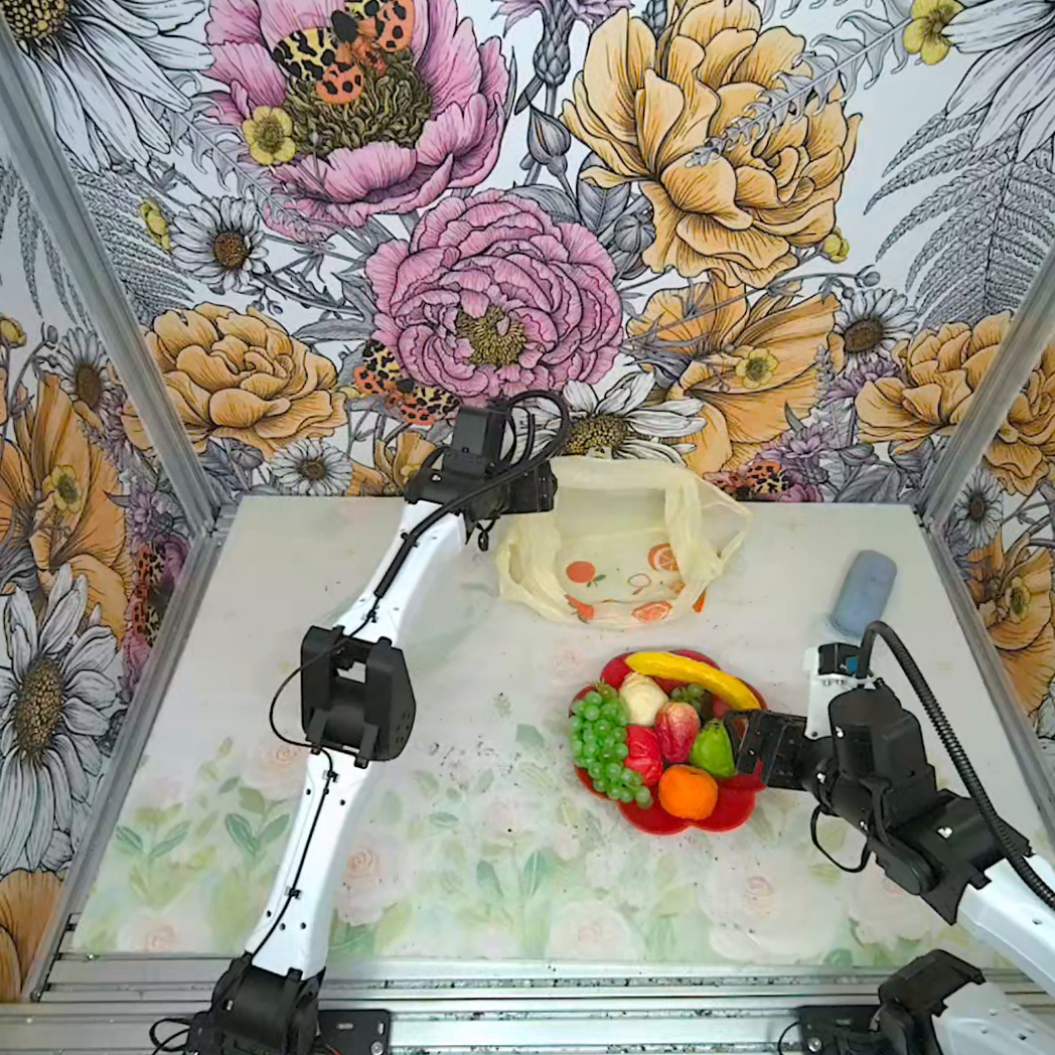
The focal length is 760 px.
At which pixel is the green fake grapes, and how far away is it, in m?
(599, 720), 0.890 m
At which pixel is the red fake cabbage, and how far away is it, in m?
(644, 755), 0.894 m
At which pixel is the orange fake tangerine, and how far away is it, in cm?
(686, 790), 87.6 cm
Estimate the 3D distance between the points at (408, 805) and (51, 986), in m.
0.410
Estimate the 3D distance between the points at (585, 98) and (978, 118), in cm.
43.6
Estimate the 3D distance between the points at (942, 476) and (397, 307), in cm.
87.7
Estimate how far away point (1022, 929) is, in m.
0.515
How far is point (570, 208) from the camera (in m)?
0.916
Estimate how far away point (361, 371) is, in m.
1.085
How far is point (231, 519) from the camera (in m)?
1.241
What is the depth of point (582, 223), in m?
0.929
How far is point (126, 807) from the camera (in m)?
0.923
